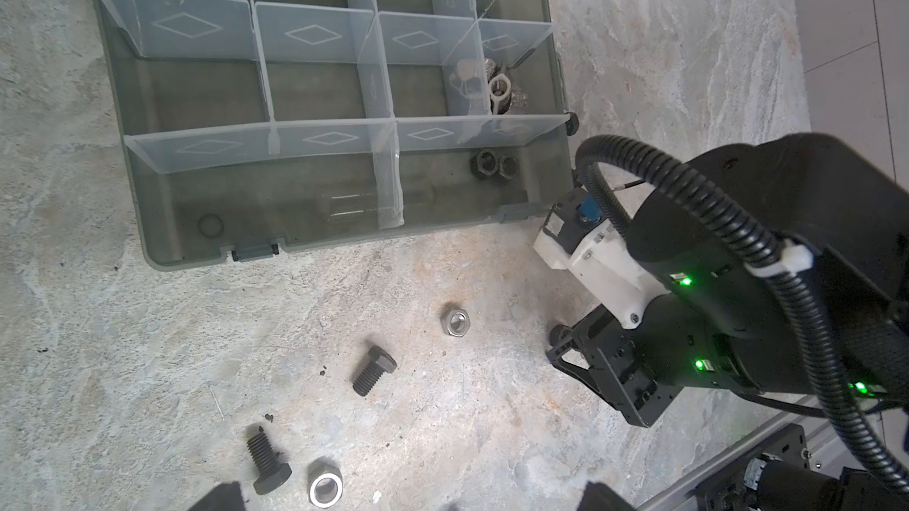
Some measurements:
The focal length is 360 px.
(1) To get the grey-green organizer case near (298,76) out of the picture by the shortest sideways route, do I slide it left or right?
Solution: Left
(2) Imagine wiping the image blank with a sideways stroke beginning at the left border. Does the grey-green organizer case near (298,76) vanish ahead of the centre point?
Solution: Yes
